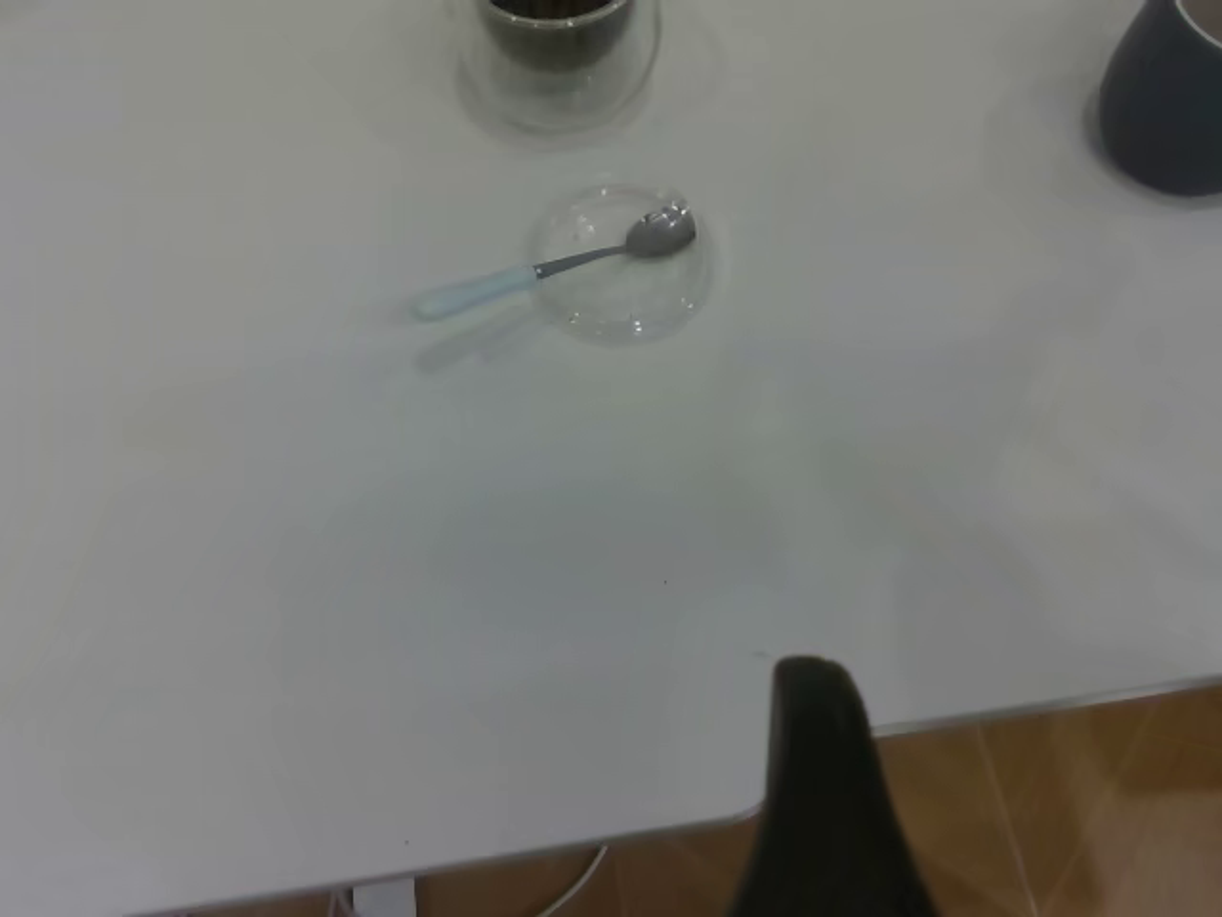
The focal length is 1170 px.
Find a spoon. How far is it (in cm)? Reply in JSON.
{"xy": [663, 230], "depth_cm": 56.7}
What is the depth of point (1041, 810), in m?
1.239
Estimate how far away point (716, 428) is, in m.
0.525
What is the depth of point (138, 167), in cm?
58.6
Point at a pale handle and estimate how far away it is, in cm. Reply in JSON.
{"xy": [440, 304], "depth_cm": 55.2}
